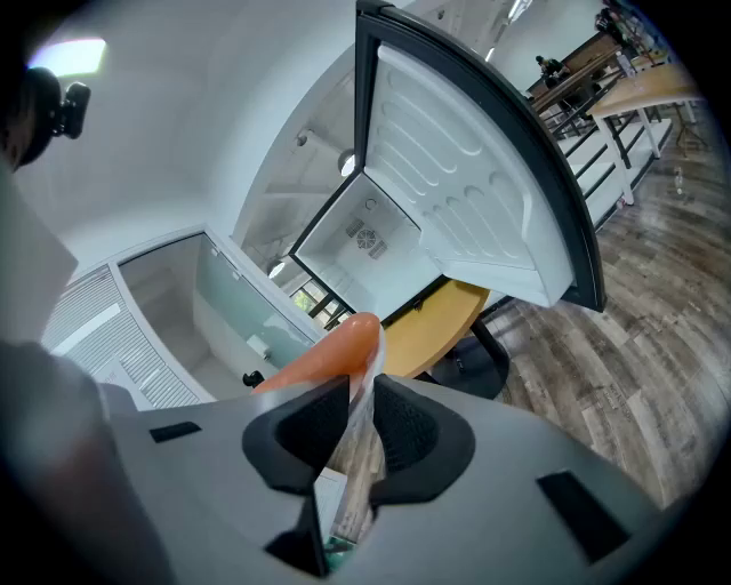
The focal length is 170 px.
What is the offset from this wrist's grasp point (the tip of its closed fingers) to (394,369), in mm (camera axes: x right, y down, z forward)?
(92, 174, 349)

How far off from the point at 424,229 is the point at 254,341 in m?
2.192

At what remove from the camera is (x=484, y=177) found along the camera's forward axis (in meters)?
0.175

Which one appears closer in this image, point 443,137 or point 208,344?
point 443,137

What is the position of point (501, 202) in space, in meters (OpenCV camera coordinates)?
(0.186, -0.117, 0.183)

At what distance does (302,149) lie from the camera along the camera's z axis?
8.336 feet

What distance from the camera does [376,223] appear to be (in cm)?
71.3

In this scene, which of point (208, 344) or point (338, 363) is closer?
point (338, 363)

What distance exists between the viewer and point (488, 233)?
0.846ft

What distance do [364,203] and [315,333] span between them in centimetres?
127.4

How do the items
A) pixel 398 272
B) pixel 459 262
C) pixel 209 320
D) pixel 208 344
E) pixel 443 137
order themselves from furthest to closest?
1. pixel 208 344
2. pixel 209 320
3. pixel 398 272
4. pixel 459 262
5. pixel 443 137

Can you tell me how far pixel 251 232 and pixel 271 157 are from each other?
2.625 metres

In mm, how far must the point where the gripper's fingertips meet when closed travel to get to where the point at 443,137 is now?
282

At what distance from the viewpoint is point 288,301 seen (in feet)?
5.104

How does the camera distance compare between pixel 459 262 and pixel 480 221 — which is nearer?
pixel 480 221

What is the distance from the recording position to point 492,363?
2.773 ft

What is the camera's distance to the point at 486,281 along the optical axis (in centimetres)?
30.2

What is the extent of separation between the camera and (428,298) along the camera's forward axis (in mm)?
595

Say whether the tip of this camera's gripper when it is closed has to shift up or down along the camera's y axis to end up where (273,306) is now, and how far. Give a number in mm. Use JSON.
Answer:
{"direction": "down", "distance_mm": 113}

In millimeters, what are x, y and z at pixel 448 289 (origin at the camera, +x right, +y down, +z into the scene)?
(276, 2, 535)

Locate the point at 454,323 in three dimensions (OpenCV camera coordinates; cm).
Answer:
(22.9, 9.0, 40.8)

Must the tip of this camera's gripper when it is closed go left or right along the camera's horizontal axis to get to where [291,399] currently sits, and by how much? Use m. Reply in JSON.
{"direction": "left", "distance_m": 0.027}

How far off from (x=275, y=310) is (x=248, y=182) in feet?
3.854

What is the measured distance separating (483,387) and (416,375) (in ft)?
2.462

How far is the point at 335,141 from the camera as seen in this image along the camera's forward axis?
296.8cm

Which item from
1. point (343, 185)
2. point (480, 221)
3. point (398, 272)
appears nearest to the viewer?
point (480, 221)

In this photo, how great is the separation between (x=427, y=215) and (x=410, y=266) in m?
0.386
